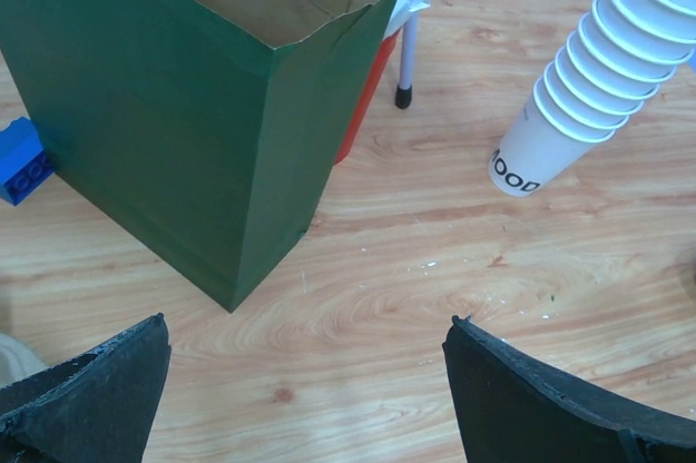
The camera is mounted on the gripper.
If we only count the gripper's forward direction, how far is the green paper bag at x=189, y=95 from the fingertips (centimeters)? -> 12.2 centimeters forward.
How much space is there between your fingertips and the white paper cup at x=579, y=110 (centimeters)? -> Approximately 40.7 centimeters.
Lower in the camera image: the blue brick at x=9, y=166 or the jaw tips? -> The jaw tips are lower in the camera image.
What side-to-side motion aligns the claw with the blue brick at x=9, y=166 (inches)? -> Probably 9.7 inches to the left.
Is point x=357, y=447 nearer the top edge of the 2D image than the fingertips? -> No.
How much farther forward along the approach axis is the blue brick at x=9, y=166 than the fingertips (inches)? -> Approximately 9.1 inches.
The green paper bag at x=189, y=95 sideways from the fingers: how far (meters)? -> 0.055 meters to the left, approximately.
